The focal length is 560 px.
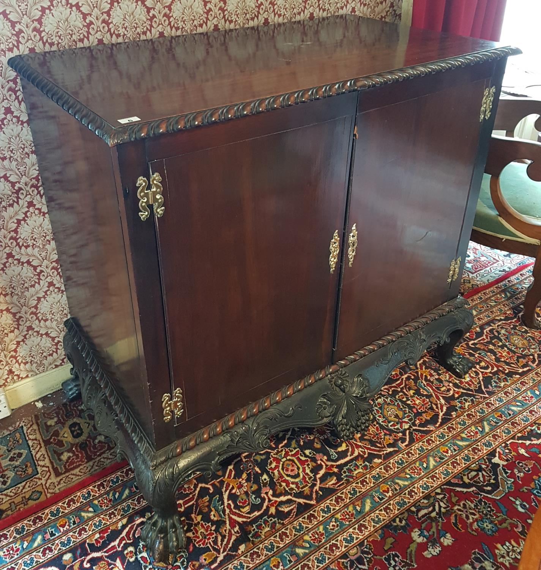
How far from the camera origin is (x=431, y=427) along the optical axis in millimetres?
1713

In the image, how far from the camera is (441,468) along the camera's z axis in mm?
1576

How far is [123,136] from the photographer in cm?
89

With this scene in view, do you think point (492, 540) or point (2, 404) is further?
point (2, 404)

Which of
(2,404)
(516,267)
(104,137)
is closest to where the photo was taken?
(104,137)

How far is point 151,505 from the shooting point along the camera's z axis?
1.27m

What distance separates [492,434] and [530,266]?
3.45ft

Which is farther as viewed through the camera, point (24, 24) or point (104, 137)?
point (24, 24)

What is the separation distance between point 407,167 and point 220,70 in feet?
1.61

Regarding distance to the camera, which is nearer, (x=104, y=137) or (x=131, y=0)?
(x=104, y=137)

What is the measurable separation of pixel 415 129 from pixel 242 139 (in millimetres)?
485

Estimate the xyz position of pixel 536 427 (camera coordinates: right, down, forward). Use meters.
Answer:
(0.80, 0.43, 1.71)

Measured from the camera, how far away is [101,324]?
134cm

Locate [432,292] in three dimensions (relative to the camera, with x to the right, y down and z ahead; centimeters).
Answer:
(48, 2, 168)

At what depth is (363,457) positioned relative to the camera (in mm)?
1607

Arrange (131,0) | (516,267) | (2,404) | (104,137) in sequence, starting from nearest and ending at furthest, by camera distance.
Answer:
(104,137)
(131,0)
(2,404)
(516,267)

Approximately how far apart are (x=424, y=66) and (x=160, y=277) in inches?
28.7

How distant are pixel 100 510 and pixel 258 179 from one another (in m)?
0.96

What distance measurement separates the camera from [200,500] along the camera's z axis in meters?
1.48

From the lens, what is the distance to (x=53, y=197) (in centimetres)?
138

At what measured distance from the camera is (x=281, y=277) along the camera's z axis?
4.12 feet

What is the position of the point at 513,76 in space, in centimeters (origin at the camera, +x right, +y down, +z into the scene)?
(102, -87, 236)

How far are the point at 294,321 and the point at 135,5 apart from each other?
0.87m
